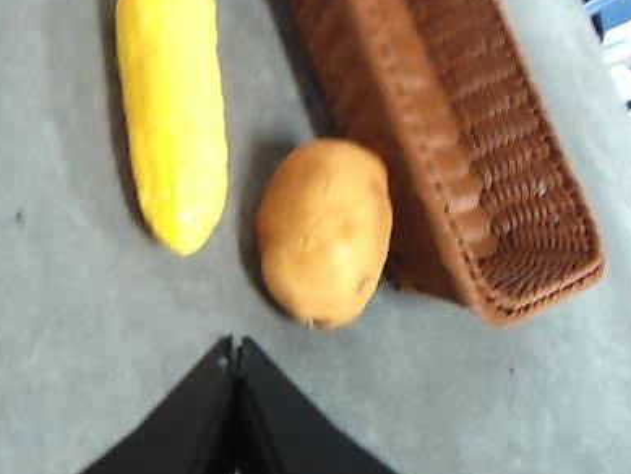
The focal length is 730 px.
- A speaker who always confuses left and right asks for 'the left one' of the potato and the corn in this picture. Which do they actually want, the potato or the corn?
- the potato
- Within the frame, could more equal-width items be lined up side by side to the right of the corn than to its left?
- yes
